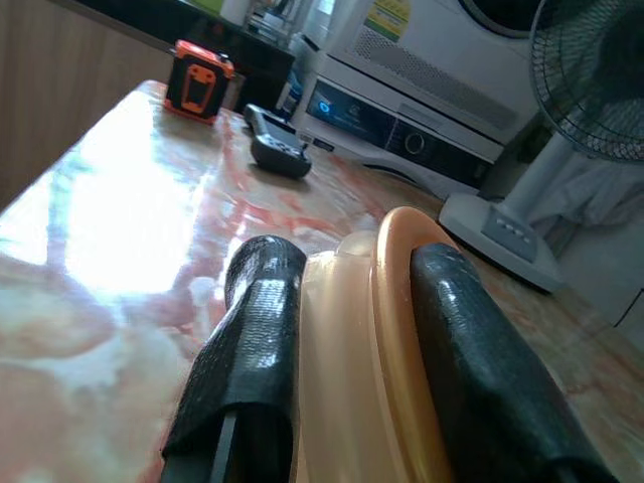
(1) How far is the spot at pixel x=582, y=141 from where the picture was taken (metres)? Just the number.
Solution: 0.574
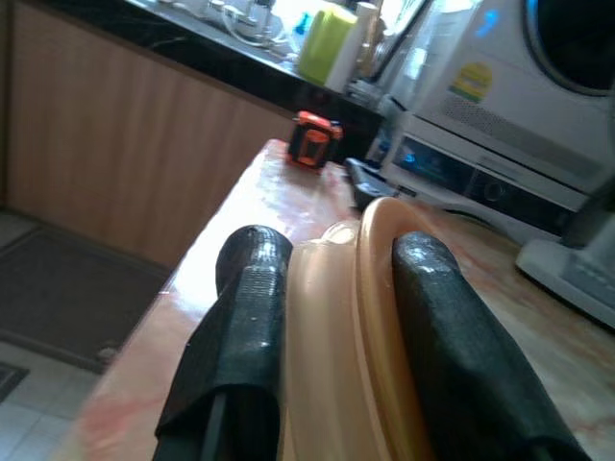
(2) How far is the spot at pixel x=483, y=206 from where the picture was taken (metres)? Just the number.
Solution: 0.848
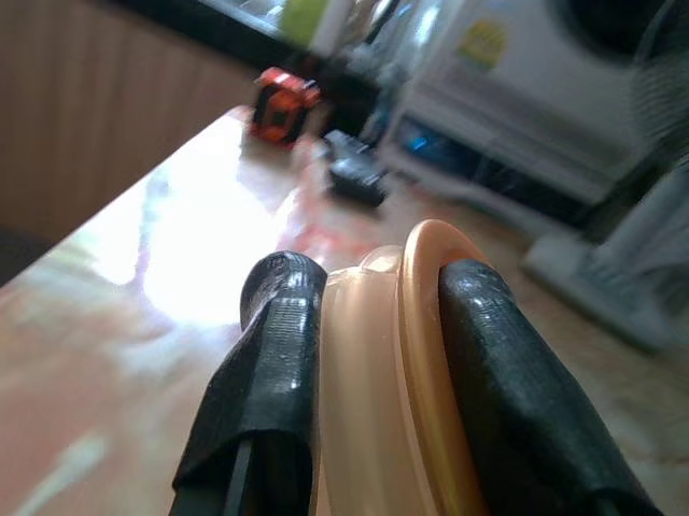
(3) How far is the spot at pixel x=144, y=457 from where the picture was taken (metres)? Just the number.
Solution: 0.176
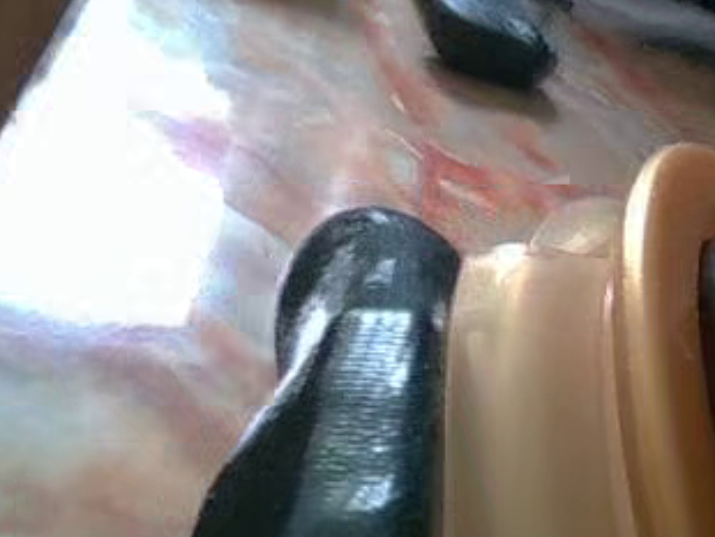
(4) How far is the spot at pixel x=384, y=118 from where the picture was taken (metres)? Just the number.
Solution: 0.412
